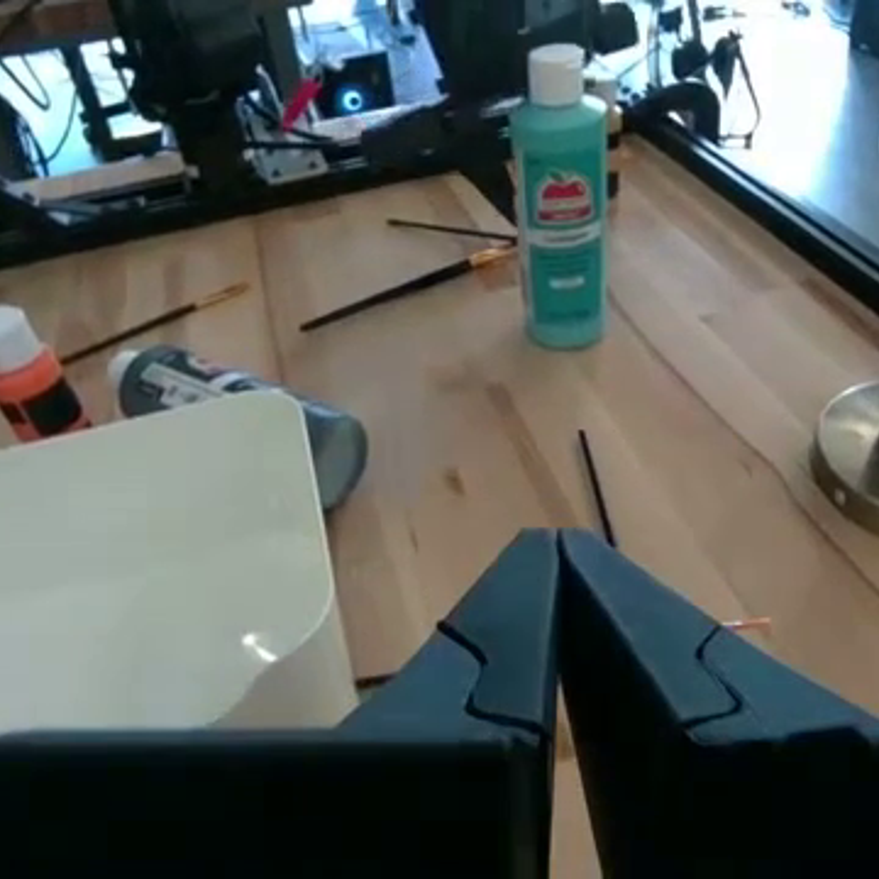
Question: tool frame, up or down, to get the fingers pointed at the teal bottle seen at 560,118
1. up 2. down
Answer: 1

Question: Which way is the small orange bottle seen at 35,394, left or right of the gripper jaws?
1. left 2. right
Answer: 1

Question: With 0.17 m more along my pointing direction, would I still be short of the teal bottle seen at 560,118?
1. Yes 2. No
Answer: 1

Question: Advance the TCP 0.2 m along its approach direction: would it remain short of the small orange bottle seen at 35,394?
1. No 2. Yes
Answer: 2

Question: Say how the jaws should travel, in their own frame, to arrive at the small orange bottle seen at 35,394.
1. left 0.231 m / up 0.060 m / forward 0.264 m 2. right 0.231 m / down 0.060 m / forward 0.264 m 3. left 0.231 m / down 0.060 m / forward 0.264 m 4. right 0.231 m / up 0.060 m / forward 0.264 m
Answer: 3

